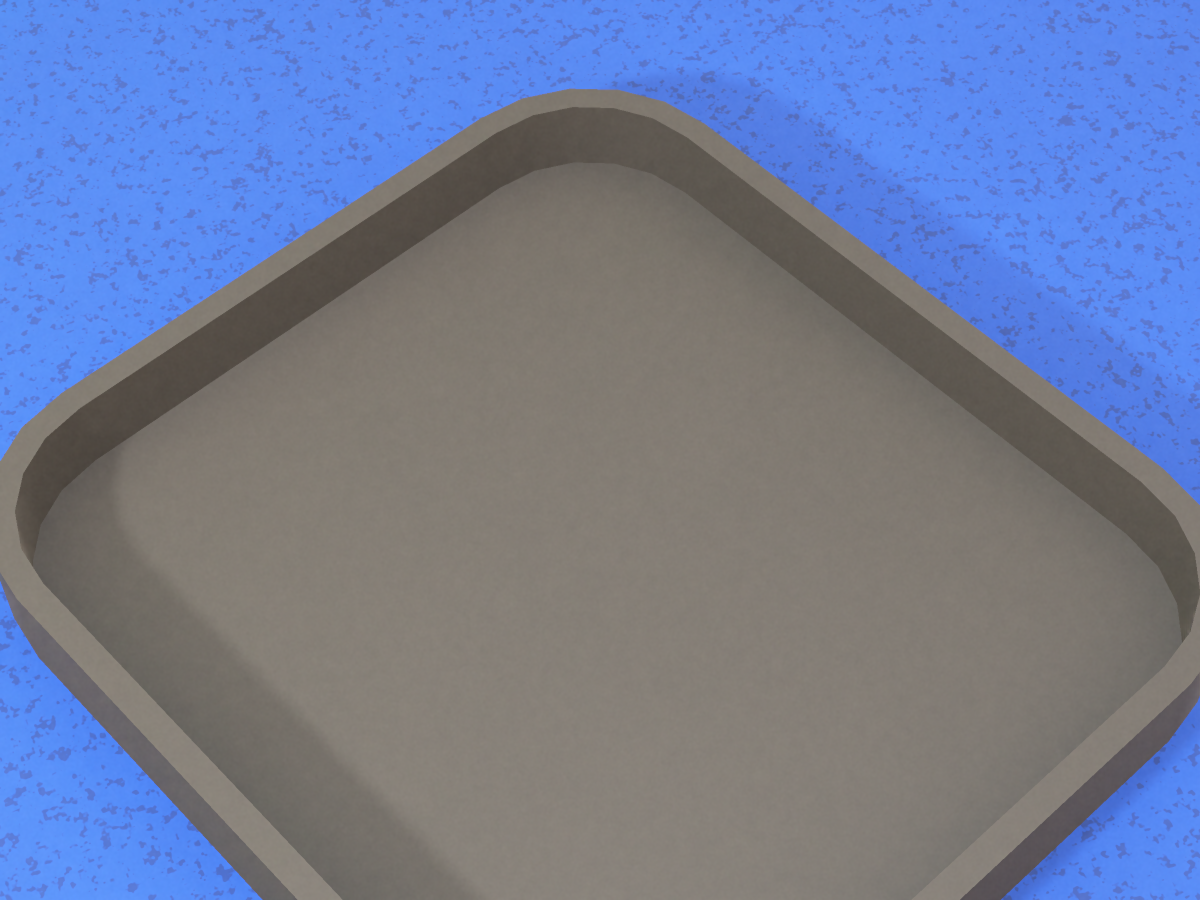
**Compare the surface at (x=974, y=759) with the surface at (x=86, y=285): which one is closer to the camera? Return JSON.**
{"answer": "surface at (x=974, y=759)"}

**In three-dimensional space, how far apart are the surface at (x=86, y=285) and the surface at (x=469, y=457) in inches? Roughly is fine. Return JSON.**
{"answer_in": 4}

**What's the distance from my viewpoint to the surface at (x=469, y=457) in inches? Roughly is fine. Return JSON.**
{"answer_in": 17}

**Camera-to-surface at (x=951, y=397) range in inches? Roughly is fine. Return JSON.**
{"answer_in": 18}

**Judge whether the surface at (x=474, y=260) lies more than 40 inches away from the camera. Return JSON.**
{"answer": false}

**Please tell me the depth of the surface at (x=588, y=666) as seen from the camera. Measure in inches. Roughly is fine. Return JSON.**
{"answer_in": 16}

**Give me the direct distance from the surface at (x=588, y=666) to the surface at (x=974, y=759). Measure in inches. Roughly is fine. Return JSON.**
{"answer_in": 3}

**The surface at (x=934, y=542) — depth in inches? Roughly is fine. Return JSON.**
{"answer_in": 17}

